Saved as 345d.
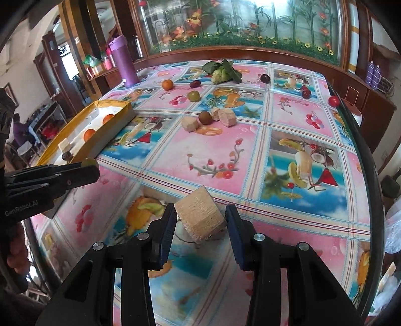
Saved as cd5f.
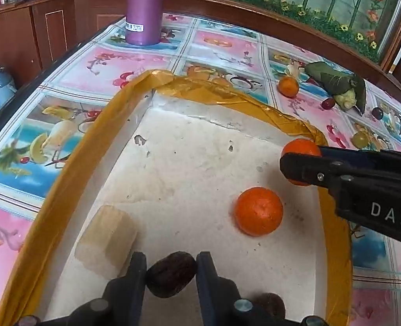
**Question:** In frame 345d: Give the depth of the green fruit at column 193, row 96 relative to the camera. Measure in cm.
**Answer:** 29.2 cm

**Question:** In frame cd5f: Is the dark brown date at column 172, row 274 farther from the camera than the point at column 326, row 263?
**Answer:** no

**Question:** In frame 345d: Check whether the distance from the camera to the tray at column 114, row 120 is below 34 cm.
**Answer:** yes

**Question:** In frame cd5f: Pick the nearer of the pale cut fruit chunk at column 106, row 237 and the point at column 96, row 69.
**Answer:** the pale cut fruit chunk at column 106, row 237

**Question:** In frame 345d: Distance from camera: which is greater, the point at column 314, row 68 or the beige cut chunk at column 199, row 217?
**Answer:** the point at column 314, row 68

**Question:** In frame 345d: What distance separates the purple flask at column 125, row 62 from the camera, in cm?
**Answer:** 42.3 cm

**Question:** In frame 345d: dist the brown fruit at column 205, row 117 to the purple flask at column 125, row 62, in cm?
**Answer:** 46.5 cm

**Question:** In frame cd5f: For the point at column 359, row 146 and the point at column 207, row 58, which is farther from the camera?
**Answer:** the point at column 207, row 58

